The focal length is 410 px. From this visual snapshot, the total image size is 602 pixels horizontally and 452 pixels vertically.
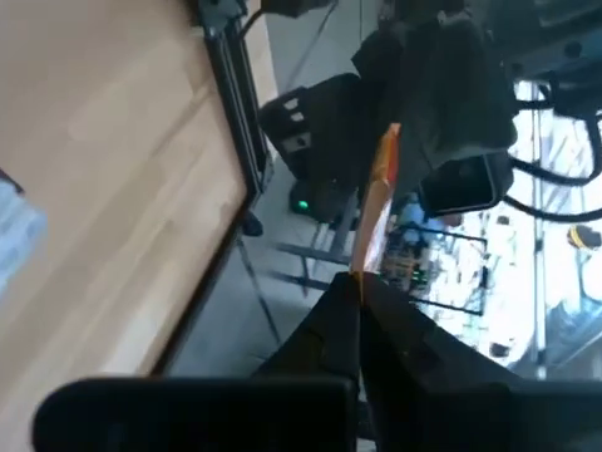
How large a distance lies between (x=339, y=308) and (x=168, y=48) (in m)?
0.475

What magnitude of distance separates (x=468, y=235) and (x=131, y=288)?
14.075 feet

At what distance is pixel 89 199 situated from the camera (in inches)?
15.81

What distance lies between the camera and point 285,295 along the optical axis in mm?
4061

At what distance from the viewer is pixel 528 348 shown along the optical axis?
3.917 m

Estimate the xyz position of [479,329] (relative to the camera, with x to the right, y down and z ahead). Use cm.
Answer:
(182.4, 105.4, 410.5)

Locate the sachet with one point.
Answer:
(361,256)

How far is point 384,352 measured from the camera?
6.9 cm

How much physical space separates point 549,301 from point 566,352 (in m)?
0.471

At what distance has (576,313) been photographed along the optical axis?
361.8 cm

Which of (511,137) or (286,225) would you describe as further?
(286,225)

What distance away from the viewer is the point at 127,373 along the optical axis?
0.515 metres

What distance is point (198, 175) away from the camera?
0.591 meters

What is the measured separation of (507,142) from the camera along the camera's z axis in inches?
7.28

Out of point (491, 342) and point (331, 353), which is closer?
point (331, 353)

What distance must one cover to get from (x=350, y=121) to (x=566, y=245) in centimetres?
441.0

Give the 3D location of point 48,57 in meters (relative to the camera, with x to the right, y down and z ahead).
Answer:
(-0.205, -0.137, 0.331)
